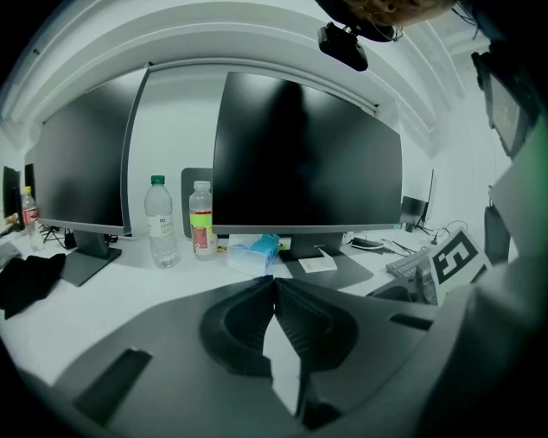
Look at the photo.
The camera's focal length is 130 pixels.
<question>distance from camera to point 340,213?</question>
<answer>26.6 centimetres</answer>
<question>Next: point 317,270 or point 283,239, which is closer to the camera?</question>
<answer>point 317,270</answer>
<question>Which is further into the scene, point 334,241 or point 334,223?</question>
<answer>point 334,241</answer>
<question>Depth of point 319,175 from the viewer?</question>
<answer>23.8 centimetres</answer>
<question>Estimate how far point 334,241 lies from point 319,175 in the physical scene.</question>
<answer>21.4 centimetres</answer>
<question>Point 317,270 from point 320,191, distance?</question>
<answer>18.6 centimetres</answer>
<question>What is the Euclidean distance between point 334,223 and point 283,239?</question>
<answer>24.0 centimetres</answer>
